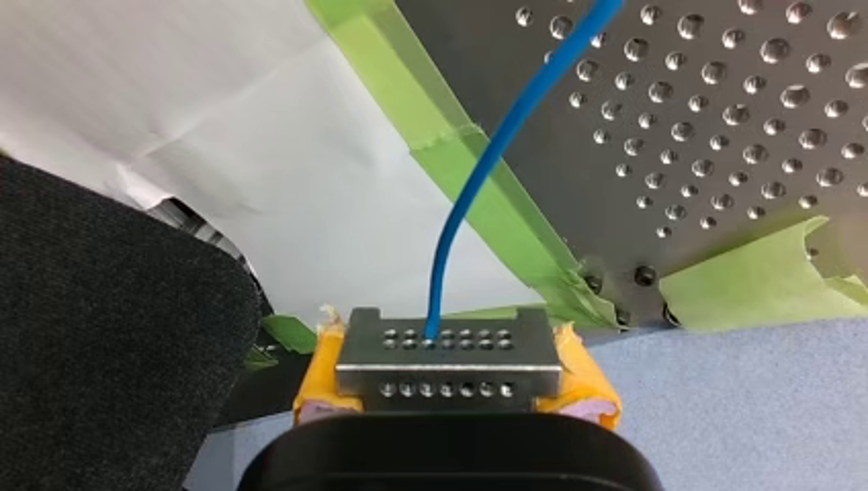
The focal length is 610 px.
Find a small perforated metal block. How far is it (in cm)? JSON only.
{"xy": [480, 369], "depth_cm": 11.0}
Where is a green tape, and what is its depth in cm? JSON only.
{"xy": [758, 287], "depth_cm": 27.5}
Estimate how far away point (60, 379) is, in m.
0.434
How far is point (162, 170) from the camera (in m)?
0.451
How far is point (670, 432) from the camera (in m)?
0.384
